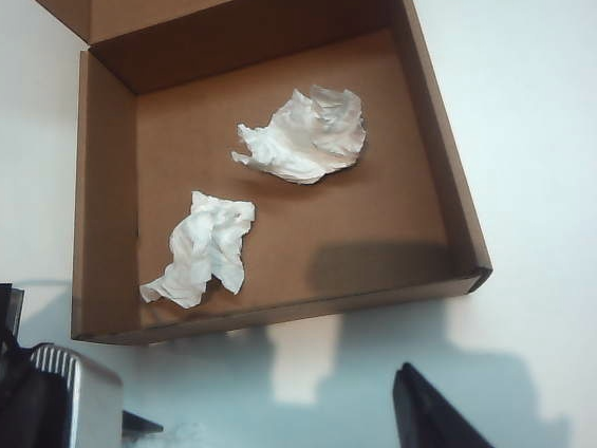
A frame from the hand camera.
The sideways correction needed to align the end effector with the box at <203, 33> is 0.036 m left.
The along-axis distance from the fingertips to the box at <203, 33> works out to 0.252 m.
